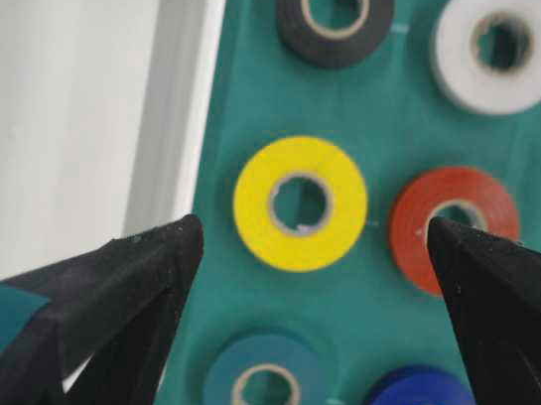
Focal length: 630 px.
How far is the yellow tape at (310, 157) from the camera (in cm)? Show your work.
Real size ~ 7.6 cm
Edges: (300, 137), (300, 271)
Apparent size = 271 - 137 = 134 px
Distance = focal length * real size / apparent size = 630 * 7.6 / 134 = 35.7 cm
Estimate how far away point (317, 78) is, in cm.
37.2
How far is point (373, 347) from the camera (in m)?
0.384
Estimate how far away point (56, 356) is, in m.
0.089
